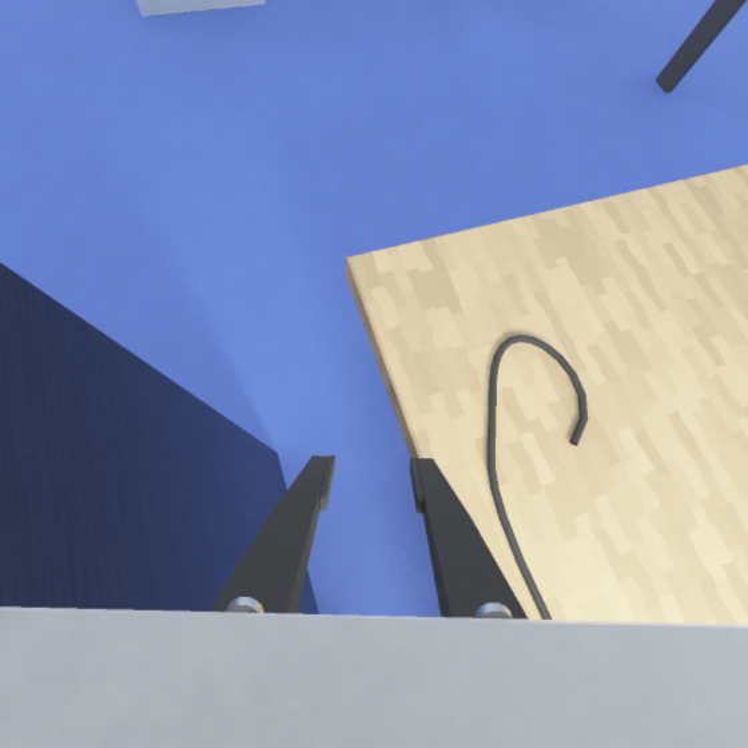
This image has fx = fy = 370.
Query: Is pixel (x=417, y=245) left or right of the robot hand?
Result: Right
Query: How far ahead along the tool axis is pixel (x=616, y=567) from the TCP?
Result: 8.2 cm
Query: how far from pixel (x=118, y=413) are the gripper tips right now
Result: 24.5 cm
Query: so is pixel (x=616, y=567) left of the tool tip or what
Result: No
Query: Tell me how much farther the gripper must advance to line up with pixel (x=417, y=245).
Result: 19.9 cm
